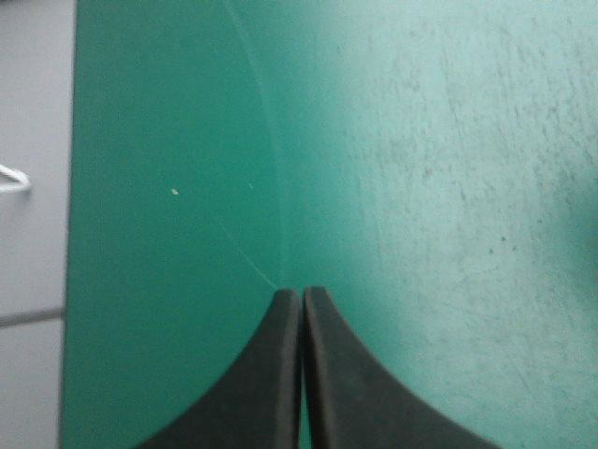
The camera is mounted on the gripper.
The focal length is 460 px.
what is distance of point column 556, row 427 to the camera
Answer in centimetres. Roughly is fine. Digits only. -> 32
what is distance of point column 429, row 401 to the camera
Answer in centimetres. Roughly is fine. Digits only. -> 34
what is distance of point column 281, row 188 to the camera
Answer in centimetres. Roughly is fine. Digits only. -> 39
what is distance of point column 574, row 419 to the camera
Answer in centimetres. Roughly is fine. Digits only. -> 32
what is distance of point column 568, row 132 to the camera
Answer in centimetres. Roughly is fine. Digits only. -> 36
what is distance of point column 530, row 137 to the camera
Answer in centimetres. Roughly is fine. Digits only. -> 37
